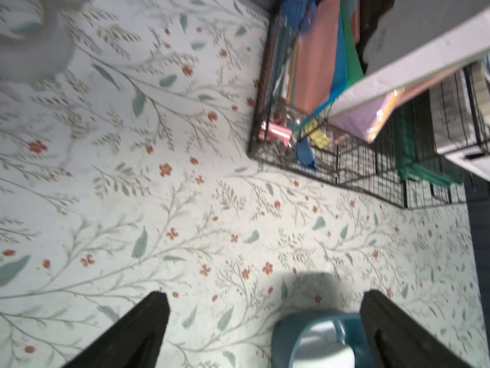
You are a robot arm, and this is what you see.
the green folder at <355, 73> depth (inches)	10.7
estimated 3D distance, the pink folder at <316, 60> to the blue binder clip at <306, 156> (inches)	5.8
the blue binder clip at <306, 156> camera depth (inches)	13.6
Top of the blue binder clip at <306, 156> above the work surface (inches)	1.5
